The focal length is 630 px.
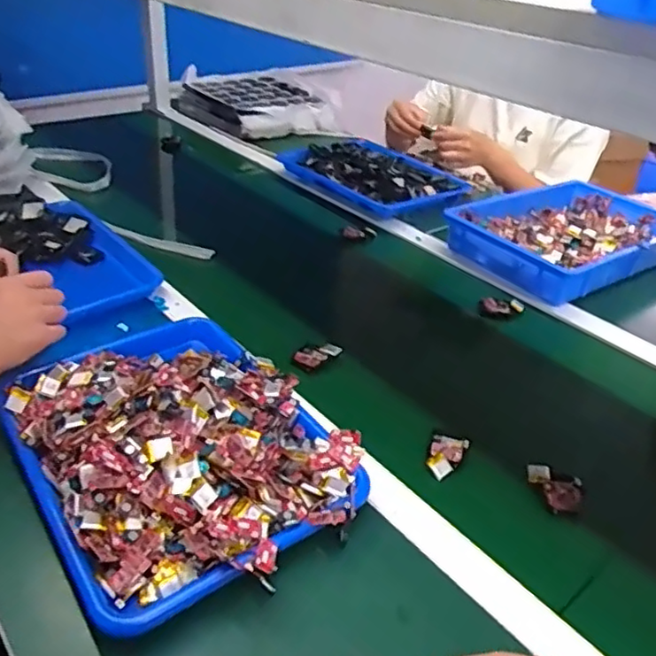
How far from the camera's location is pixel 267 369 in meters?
0.659

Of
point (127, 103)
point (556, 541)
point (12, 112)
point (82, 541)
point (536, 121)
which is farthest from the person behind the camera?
point (127, 103)

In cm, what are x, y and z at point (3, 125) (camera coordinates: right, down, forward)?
(-54.2, -33.8, 103.6)

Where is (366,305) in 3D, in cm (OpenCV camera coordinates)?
(7.0, -4.1, 116.4)

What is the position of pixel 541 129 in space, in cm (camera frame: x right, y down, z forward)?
(41.6, -38.7, 122.7)

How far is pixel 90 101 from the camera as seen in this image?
1959mm

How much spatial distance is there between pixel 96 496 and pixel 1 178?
74.3cm

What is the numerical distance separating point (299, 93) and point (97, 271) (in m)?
0.813

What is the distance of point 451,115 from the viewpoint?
137.5 centimetres

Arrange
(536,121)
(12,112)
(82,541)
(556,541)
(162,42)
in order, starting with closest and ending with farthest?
(82,541) → (556,541) → (12,112) → (536,121) → (162,42)

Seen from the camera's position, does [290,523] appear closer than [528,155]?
Yes

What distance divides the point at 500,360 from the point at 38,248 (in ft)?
2.865

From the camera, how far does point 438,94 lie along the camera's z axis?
1.370 metres

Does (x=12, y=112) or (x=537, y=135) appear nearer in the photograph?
(x=12, y=112)

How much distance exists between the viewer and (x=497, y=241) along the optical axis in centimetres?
94.3

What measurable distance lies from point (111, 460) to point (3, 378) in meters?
0.189

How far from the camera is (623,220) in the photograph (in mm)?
1079

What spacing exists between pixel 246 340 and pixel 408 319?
0.399 m

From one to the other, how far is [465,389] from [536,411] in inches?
5.63

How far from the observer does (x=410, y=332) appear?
4.076ft

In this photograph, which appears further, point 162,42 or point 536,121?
point 162,42

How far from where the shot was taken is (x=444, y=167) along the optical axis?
1202 mm

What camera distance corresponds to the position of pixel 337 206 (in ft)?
3.679
